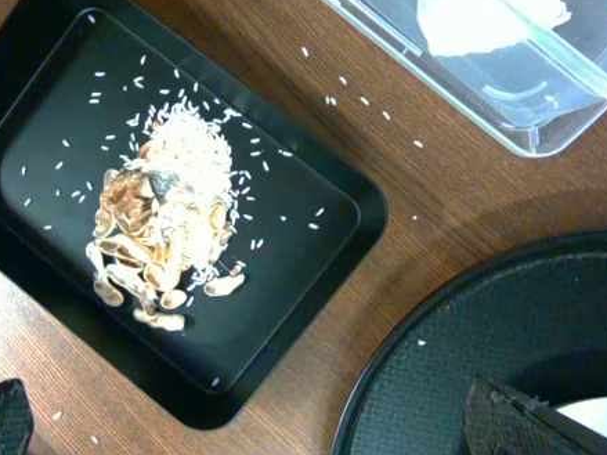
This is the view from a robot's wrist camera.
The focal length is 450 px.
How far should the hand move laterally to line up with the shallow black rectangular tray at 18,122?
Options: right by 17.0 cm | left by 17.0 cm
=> left by 17.0 cm
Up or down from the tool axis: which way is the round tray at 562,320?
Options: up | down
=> down
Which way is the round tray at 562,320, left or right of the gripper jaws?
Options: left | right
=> right
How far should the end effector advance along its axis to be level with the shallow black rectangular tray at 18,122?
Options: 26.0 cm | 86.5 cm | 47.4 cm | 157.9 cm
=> 26.0 cm
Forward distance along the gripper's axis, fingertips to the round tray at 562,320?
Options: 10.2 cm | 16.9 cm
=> 16.9 cm
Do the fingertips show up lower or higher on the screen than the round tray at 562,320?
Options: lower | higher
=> lower
